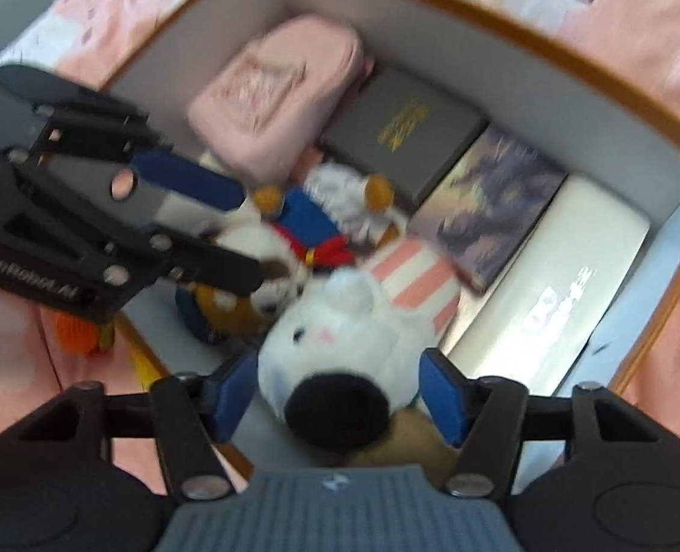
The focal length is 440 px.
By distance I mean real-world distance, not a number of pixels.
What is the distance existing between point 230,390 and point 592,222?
20.8cm

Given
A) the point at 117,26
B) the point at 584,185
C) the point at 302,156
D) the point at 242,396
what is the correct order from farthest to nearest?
the point at 117,26
the point at 302,156
the point at 584,185
the point at 242,396

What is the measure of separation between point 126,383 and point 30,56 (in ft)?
1.211

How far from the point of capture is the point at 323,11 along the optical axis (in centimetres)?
26.9

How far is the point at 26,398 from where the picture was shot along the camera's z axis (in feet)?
1.021

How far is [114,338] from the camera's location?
32.8 centimetres

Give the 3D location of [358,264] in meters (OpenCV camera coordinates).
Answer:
(0.010, -0.006, 0.239)

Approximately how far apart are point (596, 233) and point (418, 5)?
15.6cm

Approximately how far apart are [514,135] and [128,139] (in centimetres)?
21.4

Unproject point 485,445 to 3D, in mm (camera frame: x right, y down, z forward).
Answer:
(24, 29, 69)

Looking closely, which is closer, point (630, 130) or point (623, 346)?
point (623, 346)

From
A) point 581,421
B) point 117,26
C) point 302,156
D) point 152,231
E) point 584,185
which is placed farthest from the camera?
point 117,26

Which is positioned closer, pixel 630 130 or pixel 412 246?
pixel 630 130

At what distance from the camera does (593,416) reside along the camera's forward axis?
0.072 m

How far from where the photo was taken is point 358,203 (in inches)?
9.34

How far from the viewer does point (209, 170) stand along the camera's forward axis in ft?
0.665

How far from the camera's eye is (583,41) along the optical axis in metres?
0.215

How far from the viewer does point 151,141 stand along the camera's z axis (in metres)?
0.187

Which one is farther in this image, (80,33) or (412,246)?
(80,33)

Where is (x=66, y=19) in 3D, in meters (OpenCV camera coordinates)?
(-0.332, -0.303, 0.402)

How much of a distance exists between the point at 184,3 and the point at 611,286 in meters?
0.299

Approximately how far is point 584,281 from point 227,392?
19.0 cm

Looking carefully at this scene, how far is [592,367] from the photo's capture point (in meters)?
0.171
